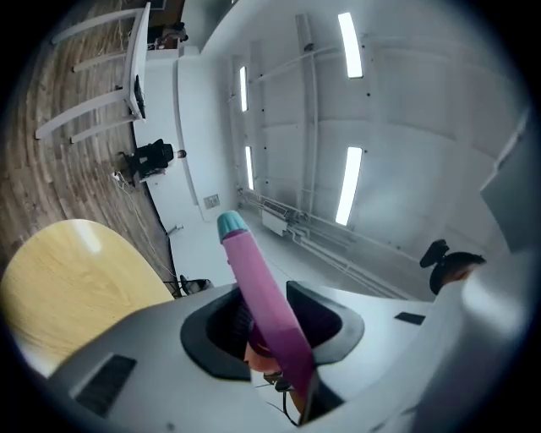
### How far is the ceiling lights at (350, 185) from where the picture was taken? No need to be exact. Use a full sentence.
Seen from the camera, the ceiling lights at (350, 185) lie at a depth of 1.8 m.

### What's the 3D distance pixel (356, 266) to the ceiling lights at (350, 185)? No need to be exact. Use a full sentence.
The vector from pixel (356, 266) to the ceiling lights at (350, 185) has a length of 1.6 m.

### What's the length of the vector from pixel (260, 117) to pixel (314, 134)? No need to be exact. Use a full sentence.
Taking depth into account, pixel (260, 117) and pixel (314, 134) are 1.9 m apart.

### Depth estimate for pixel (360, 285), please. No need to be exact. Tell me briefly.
The picture puts pixel (360, 285) at a depth of 2.3 m.

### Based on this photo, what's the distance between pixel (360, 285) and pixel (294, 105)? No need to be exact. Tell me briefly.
The 3D distance between pixel (360, 285) and pixel (294, 105) comes to 4.6 m.

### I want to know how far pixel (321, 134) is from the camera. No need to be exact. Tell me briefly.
Pixel (321, 134) is at a depth of 2.5 m.

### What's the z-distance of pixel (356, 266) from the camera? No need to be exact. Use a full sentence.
The estimated depth of pixel (356, 266) from the camera is 2.1 m.

